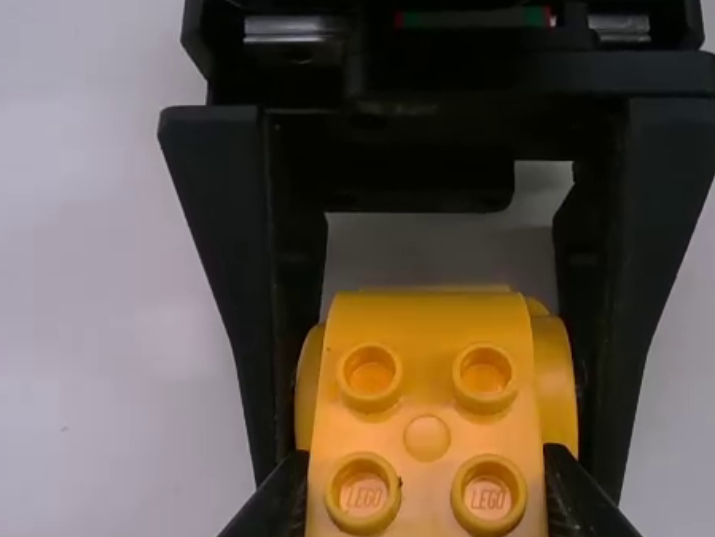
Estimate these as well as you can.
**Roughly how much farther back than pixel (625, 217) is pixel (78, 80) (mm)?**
140

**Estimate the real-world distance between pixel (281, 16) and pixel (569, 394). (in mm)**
84

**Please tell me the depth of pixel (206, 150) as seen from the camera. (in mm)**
113

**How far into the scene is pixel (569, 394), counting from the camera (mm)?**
95

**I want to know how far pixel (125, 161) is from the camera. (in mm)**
217

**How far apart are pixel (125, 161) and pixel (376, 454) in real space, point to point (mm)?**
167

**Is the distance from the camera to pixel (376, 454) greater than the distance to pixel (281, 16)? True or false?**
False

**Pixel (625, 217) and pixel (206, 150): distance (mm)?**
76

